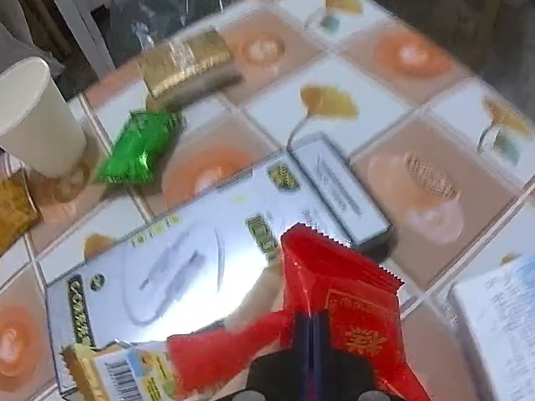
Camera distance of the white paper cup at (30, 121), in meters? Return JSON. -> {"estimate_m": 0.223}
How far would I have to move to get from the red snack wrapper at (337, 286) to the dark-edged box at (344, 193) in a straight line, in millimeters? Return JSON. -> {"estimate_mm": 102}
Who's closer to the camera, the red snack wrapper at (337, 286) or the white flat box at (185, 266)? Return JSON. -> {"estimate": "red snack wrapper"}
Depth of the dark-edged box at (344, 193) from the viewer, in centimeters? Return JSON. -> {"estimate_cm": 23.0}
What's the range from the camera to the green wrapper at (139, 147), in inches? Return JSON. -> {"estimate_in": 10.3}
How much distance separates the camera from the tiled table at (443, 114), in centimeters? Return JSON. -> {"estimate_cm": 28.0}
